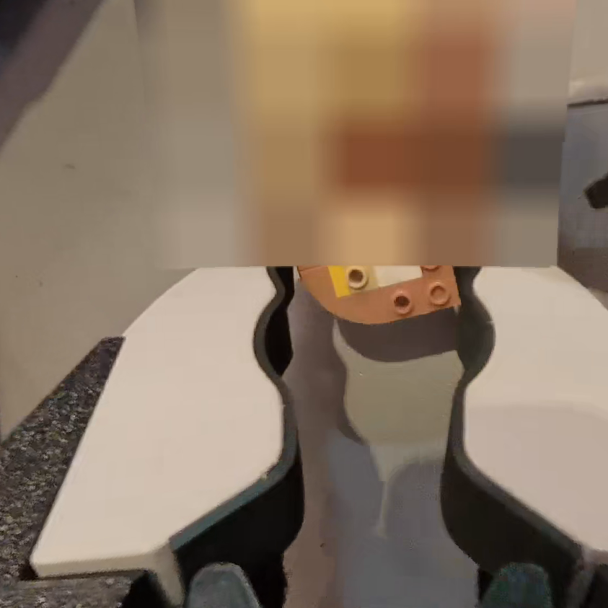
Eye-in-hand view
**How far from the surface at (70, 293) is the surface at (492, 567), in meters?**
0.155

**How far from the surface at (46, 232) is the surface at (68, 112), in meters?**
0.040

**How far from the surface at (36, 4) is the surface at (519, 446), in meters?**
0.214

**The surface at (68, 112) and the surface at (182, 392): which is further from the camera?**
surface at (68, 112)

